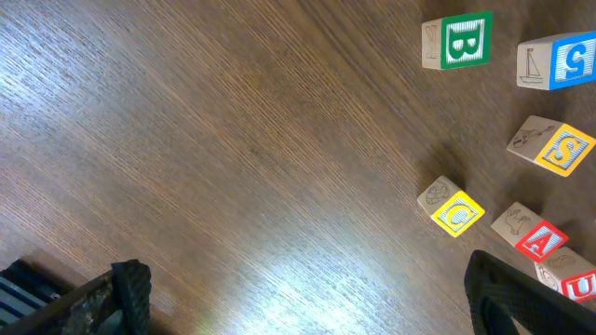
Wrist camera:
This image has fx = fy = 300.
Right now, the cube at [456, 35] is 17.1 cm from the gripper tips.
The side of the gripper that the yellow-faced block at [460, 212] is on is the right.
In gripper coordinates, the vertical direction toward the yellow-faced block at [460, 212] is down.
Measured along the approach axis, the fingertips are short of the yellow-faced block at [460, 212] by 11.5 cm.
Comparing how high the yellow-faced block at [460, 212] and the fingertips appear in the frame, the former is higher.
